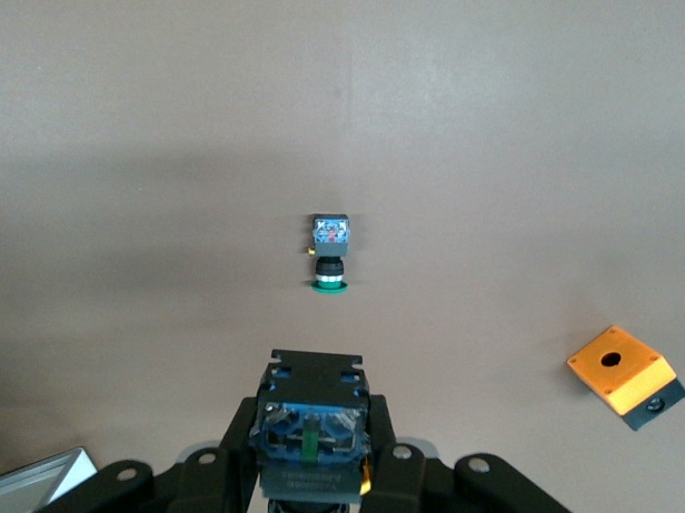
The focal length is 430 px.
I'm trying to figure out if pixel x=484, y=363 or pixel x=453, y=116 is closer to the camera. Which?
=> pixel x=453, y=116
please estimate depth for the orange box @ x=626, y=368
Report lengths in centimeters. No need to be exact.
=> 46
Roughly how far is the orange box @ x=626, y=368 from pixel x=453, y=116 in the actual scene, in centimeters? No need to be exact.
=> 33
